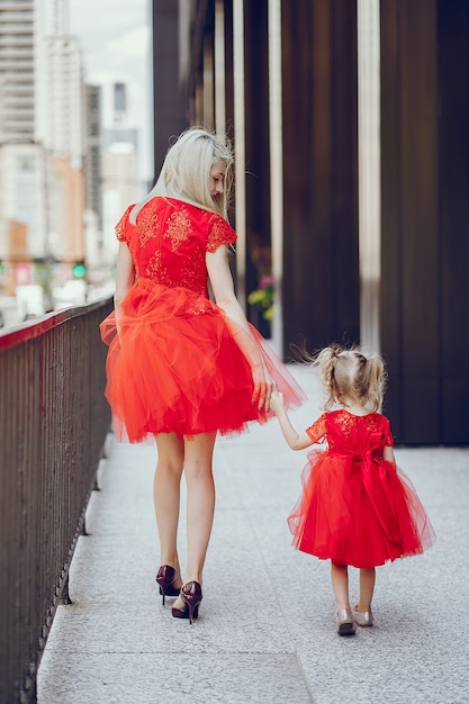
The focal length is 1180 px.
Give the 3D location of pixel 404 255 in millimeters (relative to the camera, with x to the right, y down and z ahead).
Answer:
(1439, -815, 9969)

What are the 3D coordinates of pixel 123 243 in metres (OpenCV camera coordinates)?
(-0.51, -0.50, 5.40)

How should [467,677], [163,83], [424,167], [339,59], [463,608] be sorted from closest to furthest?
[467,677] < [463,608] < [424,167] < [339,59] < [163,83]

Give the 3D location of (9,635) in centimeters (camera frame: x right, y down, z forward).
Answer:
(-66, 83, 344)

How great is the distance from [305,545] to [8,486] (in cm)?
182

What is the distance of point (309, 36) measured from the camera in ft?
60.5

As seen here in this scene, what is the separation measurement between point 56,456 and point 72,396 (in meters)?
1.13

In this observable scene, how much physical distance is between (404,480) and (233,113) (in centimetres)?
2164

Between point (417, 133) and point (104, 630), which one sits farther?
point (417, 133)

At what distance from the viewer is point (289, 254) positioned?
59.7ft

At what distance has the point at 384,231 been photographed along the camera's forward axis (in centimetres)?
994

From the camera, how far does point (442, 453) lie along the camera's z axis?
10.0 metres

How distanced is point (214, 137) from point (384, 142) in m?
5.13

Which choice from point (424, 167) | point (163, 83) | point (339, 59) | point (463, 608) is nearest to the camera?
point (463, 608)

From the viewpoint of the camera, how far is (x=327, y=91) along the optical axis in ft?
60.5

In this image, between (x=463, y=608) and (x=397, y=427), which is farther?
(x=397, y=427)

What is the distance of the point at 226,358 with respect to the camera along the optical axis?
5148 mm

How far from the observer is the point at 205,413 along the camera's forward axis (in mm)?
5109

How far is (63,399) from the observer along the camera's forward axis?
18.2ft

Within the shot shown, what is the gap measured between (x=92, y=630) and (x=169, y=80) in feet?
187

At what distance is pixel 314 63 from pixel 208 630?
14.6 metres

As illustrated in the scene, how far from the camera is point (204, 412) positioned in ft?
16.8

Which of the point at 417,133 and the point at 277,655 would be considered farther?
the point at 417,133
